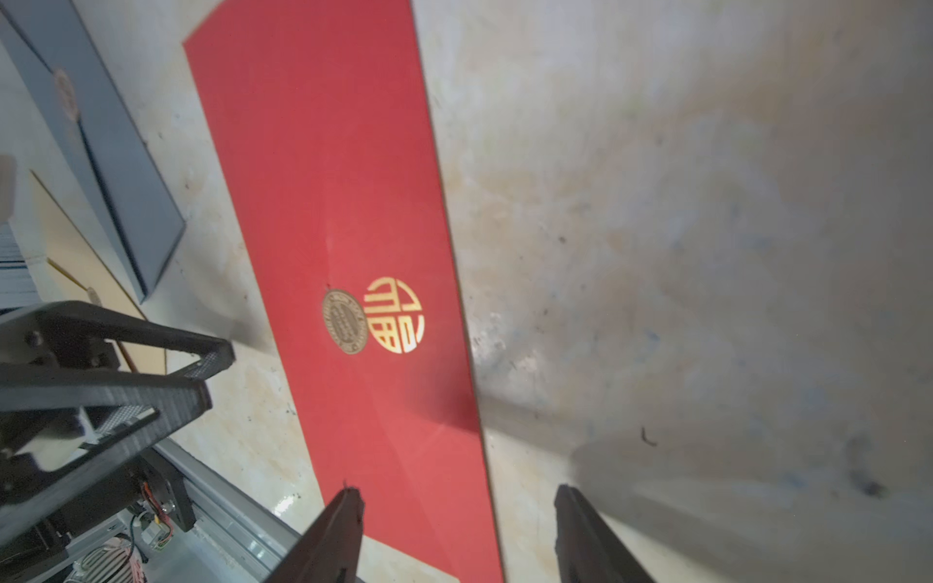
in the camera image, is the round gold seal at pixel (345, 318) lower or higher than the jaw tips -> Higher
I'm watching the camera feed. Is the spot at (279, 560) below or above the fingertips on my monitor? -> Below
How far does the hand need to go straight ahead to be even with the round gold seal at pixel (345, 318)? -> 5.0 cm
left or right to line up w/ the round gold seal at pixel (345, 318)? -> Left
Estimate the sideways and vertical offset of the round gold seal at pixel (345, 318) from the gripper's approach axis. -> Left by 4.6 cm, up by 2.8 cm
